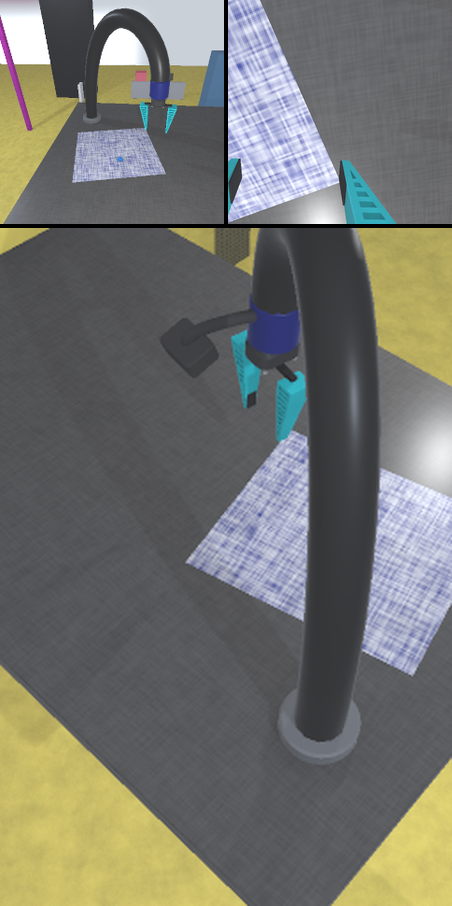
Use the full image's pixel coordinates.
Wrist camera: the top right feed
**Question:** How far back from the lens is the spot at column 274, row 87 in m? Digits only.
**Answer:** 0.264

**Question:** Depth reading at the spot at column 314, row 212 in m? Digits only.
**Answer:** 0.328

**Question:** How far does the spot at column 413, row 34 sit from the spot at column 274, row 87 in m? Digits only.
**Answer:** 0.139

**Question:** Find the distance between the spot at column 273, row 61 and the camera. Answer in m. Digits only.
**Answer:** 0.255

**Question:** The spot at column 273, row 61 to the spot at column 276, row 76, how far in m? Digits only.
**Answer:** 0.014

